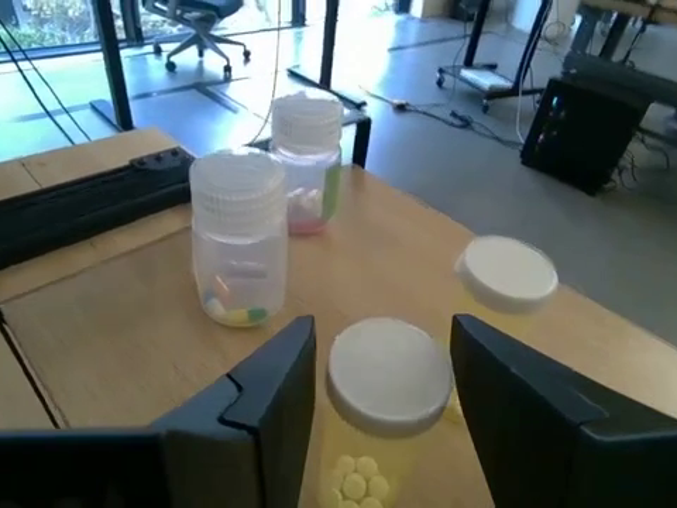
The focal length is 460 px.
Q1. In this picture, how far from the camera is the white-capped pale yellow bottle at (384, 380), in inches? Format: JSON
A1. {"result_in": 3.6}

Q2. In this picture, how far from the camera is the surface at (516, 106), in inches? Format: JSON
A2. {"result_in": 129.9}

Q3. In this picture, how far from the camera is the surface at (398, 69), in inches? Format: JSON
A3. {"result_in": 144.4}

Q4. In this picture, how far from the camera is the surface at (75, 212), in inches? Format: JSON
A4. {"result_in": 16.9}

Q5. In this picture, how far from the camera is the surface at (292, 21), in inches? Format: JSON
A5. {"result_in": 159.5}

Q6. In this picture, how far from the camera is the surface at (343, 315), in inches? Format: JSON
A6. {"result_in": 7.4}

